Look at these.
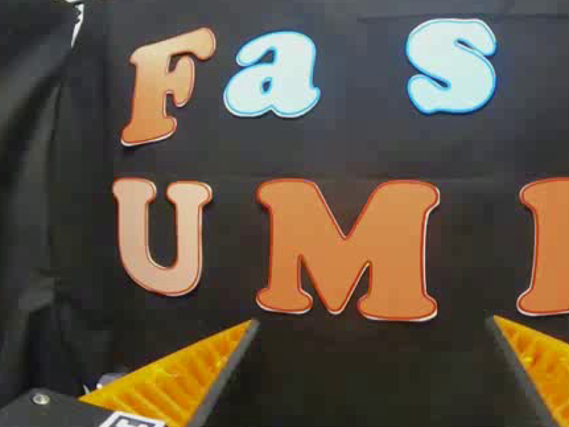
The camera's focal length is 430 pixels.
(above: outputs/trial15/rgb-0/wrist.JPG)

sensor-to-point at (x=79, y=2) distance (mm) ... 1218
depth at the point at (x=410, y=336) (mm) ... 776
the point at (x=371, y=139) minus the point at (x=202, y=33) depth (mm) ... -178
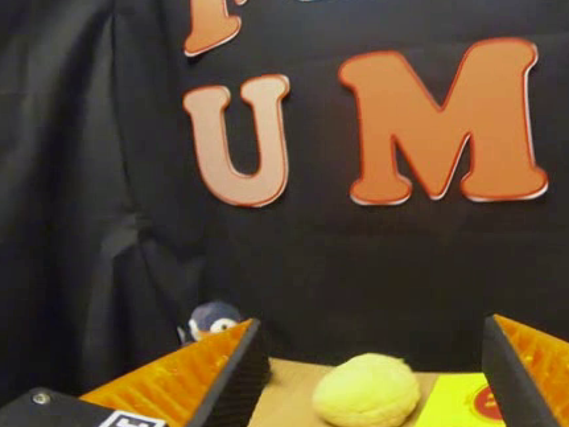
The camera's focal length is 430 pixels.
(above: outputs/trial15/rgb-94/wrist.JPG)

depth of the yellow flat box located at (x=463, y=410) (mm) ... 533
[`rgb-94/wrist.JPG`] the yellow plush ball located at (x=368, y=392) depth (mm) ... 578
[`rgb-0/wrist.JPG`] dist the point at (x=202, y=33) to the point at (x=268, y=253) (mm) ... 640
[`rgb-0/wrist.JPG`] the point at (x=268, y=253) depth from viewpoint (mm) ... 886
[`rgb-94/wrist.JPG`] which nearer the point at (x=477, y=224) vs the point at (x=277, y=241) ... point at (x=477, y=224)
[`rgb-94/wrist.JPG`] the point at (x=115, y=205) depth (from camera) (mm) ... 1121
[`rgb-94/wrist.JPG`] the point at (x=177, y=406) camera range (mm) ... 112
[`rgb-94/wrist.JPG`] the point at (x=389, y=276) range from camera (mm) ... 832
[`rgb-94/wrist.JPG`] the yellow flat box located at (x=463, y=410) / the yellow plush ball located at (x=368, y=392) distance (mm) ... 141
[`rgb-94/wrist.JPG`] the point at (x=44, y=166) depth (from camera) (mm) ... 968
